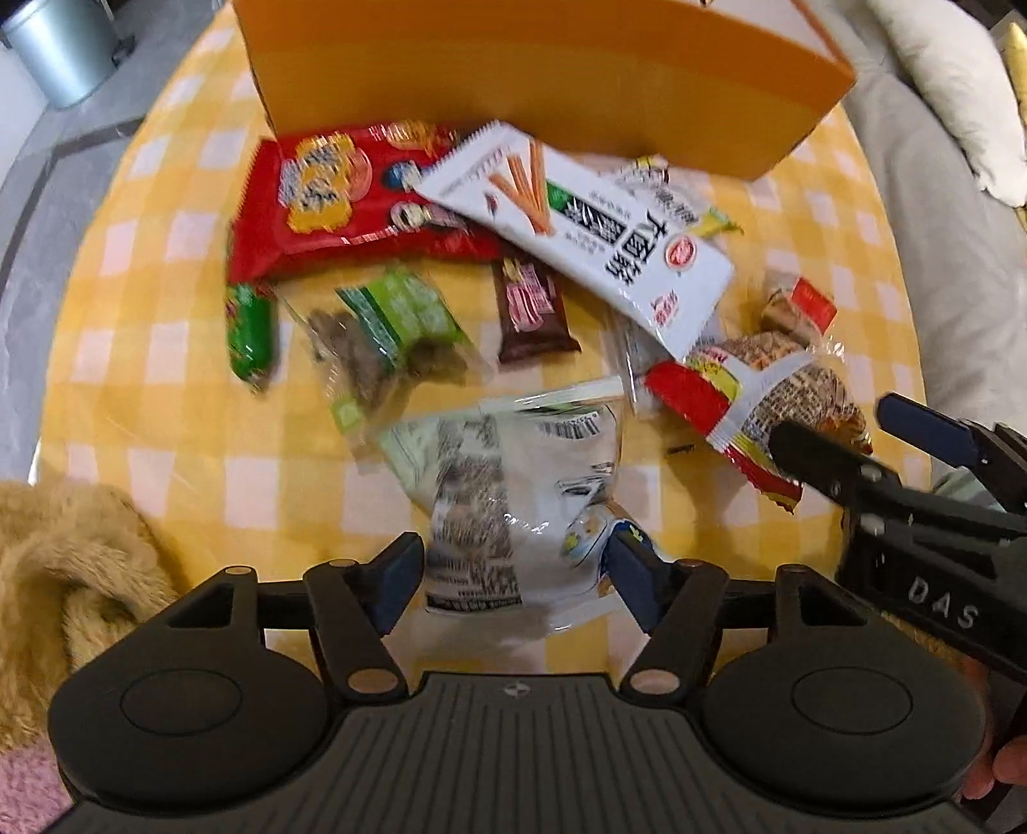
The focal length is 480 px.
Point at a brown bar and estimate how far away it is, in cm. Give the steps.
Position in the image: (533, 308)
Endpoints: (517, 257), (540, 359)
Apparent size = √((540 − 517)² + (359 − 257)²) = 105 px
Real size ≈ 4.7 cm
Distance = focal length × real size / apparent size = 480 × 4.7 / 105 = 21.5 cm
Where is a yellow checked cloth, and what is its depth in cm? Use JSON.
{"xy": [193, 411], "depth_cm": 18.5}
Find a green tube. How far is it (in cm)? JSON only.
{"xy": [249, 328], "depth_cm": 17.7}
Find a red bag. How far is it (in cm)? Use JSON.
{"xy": [334, 199], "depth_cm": 18.3}
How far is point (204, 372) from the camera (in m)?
0.188
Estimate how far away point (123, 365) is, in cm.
18.0
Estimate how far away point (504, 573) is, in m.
0.140
